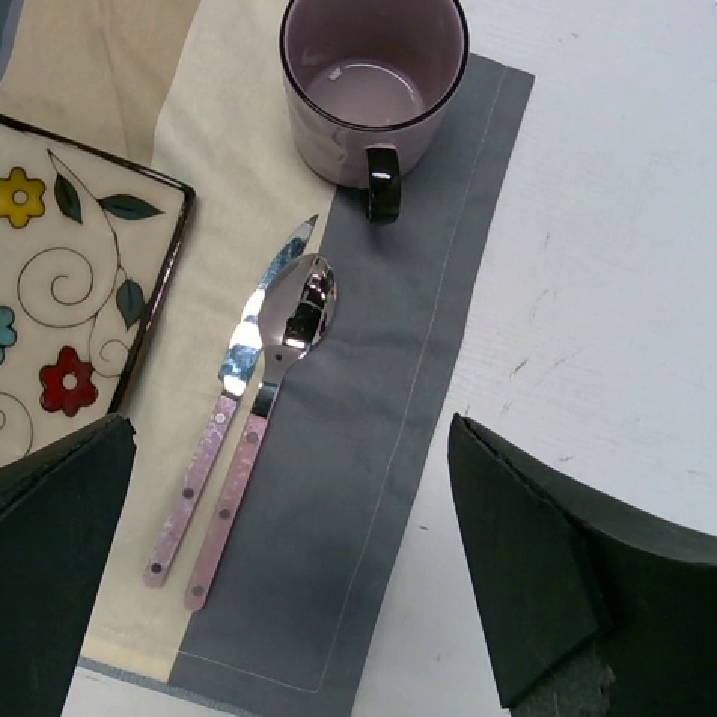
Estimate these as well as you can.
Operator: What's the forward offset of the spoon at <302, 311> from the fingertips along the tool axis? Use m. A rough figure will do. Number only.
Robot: 0.16
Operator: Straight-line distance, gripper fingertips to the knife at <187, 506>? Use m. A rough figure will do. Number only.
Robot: 0.21
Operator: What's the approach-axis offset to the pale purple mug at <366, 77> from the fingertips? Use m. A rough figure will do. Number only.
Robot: 0.27
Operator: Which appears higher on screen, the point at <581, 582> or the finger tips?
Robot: the finger tips
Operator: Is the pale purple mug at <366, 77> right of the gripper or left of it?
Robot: right
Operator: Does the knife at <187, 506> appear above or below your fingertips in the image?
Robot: below
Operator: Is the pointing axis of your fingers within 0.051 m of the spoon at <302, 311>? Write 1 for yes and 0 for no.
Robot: 0
